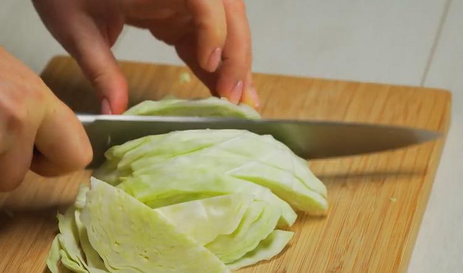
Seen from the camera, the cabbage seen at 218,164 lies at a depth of 0.54 meters.
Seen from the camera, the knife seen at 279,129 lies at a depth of 0.56 meters.
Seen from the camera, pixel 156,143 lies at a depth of 0.55 meters.
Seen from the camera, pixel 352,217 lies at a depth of 0.55 meters.
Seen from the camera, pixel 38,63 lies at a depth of 0.72 meters.
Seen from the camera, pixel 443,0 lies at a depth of 0.74 meters.
